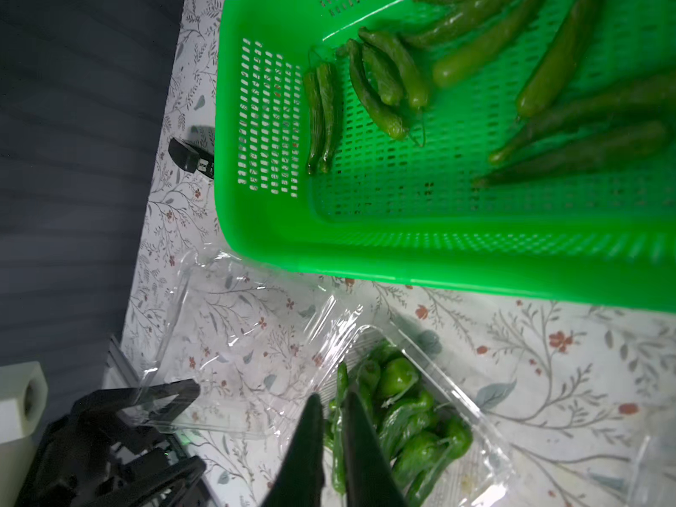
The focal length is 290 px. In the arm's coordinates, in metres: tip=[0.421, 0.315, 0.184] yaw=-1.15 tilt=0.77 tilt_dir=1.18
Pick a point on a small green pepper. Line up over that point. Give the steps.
Small green pepper: at (384, 40)
Going straight down, the gripper lands at: (337, 410)
Error right in the picture ≈ -0.041 m (as if seen from straight overhead; perspective puts the point's pixel right of the landing spot)
Error up in the picture ≈ 0.223 m
Picture right, in the arm's axes = (cos(yaw), sin(yaw)) = (cos(-1.15), sin(-1.15)) = (0.408, -0.913)
Picture up, in the arm's axes = (-sin(yaw), cos(yaw)) = (0.913, 0.408)
Move = error right × picture right + error up × picture up = -0.041 × (0.408, -0.913) + 0.223 × (0.913, 0.408) = (0.187, 0.128) m
New position = tip + move = (0.421, 0.315) + (0.187, 0.128) = (0.608, 0.443) m
Length of the move = √(0.187² + 0.128²) = 0.227 m
Lined up before moving (within 0.02 m)? 0.227 ≥ 0.02, so no
